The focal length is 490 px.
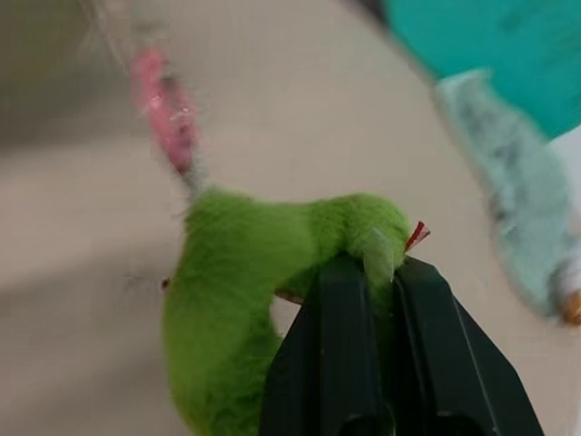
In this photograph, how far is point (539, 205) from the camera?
1.330 ft

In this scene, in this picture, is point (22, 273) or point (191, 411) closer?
point (191, 411)

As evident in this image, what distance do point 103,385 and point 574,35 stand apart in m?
0.42

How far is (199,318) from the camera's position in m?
0.09

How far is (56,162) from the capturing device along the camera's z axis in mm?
179

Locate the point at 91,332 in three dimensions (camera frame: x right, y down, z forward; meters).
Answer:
(-0.064, 0.037, 0.163)

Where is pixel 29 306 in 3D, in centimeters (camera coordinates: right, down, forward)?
(-8.1, 2.7, 15.7)

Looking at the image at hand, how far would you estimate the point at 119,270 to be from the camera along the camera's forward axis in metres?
0.18

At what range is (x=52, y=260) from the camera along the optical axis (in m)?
0.17

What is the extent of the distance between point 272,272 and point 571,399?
37.2cm

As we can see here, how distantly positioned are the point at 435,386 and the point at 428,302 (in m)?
0.01

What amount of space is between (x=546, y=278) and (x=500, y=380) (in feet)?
1.23

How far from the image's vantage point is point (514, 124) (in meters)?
0.44

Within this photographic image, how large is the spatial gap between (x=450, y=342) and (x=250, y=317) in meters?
0.04

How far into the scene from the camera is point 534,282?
14.97 inches

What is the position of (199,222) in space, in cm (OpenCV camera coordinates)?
(-1.8, 0.1, 10.2)

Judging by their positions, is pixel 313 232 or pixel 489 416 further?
pixel 313 232

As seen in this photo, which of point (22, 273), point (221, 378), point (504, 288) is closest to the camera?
point (221, 378)

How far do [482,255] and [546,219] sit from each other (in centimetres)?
8.4

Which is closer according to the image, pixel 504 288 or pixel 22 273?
pixel 22 273

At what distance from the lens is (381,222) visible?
0.09 metres

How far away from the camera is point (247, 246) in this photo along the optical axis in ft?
0.32

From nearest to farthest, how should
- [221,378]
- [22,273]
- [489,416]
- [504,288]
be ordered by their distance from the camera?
[489,416]
[221,378]
[22,273]
[504,288]
